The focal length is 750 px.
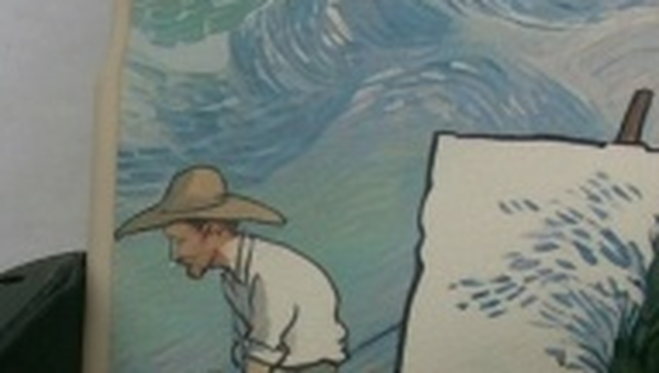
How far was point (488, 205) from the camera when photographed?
0.082m

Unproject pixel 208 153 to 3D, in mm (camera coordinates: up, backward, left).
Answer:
(4, -84, 13)

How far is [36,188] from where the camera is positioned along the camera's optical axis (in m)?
0.127

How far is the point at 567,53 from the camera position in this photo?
0.086 metres

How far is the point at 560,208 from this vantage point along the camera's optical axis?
0.082 metres

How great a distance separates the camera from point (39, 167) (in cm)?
12.9

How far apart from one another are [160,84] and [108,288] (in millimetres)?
24

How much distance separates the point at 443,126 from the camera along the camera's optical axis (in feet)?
0.276

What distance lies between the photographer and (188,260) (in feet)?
0.267

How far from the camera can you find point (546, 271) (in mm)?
80

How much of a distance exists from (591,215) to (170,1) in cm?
5.4

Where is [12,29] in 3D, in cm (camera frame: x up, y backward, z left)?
(2.8, -13.8, 5.7)

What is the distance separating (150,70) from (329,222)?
0.028 meters

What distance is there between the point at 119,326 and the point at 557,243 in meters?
0.048

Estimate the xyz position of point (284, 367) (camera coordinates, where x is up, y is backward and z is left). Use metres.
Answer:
(-0.019, -0.078, 0.005)

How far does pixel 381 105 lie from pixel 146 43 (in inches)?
1.12

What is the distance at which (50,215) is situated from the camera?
126 mm
